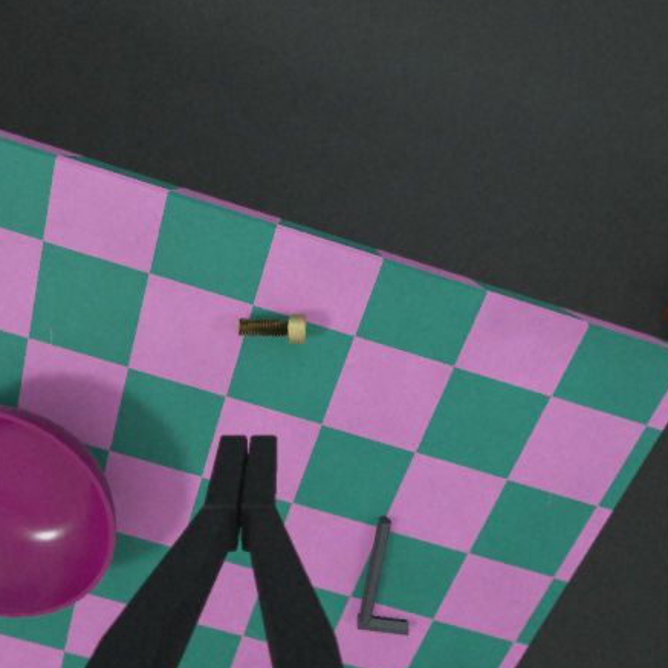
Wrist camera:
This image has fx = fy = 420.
(1) how should u move the fingers to reach the hex key located at column 372, row 589 (side, height, depth)
Solution: 6.4 cm right; 18.1 cm down; 10.3 cm forward.
(2) Horizontal alignment with the spot at column 492, row 356 requires moving which way, left or right?
Solution: Right.
(3) Which way is the spot at column 107, row 463 from the hand, and how far along each of the hand's axes?
Solution: 10.1 cm left; 9.8 cm down; 12.0 cm forward.
(4) Going 5.8 cm along the direction the fingers point: short of the bolt located at column 275, row 327 still?
Solution: Yes.
(5) distance gripper fingertips→the spot at column 60, row 375?
Solution: 17.7 cm.
